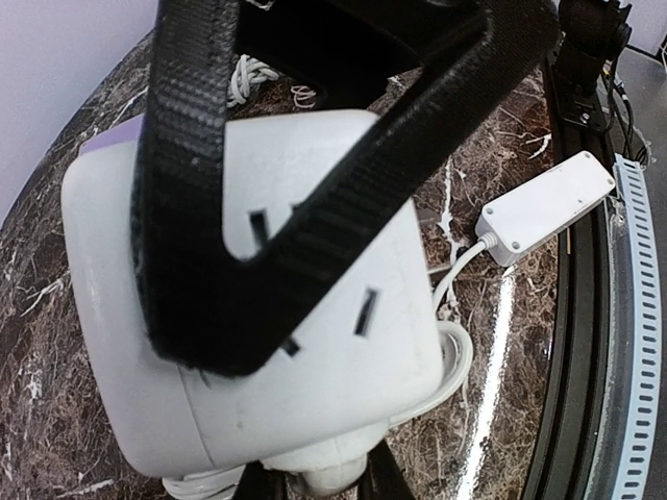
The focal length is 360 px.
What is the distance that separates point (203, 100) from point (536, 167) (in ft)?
1.217

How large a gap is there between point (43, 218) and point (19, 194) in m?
0.125

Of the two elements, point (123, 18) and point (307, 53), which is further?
point (123, 18)

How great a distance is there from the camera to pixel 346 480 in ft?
0.201

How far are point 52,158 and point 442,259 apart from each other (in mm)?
559

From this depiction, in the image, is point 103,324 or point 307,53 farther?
point 307,53

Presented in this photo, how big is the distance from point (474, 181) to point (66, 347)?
1.449 ft

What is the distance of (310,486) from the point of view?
0.061 meters

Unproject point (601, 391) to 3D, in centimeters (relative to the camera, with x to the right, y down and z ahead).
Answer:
(22.7, 11.5, 21.6)

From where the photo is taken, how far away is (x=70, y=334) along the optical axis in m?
0.297

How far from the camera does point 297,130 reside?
0.168 feet

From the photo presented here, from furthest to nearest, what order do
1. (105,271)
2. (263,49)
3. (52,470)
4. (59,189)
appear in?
1. (59,189)
2. (52,470)
3. (263,49)
4. (105,271)

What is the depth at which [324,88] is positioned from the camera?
11.5 centimetres

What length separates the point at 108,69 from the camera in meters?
0.531

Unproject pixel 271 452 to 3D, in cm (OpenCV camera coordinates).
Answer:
(-0.9, 3.4, 5.3)

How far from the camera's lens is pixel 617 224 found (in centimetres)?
27.5

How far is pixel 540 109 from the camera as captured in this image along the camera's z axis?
0.354 meters

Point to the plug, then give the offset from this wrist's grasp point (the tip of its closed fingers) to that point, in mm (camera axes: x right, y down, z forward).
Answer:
[328, 477], offset (-2, -10, -32)
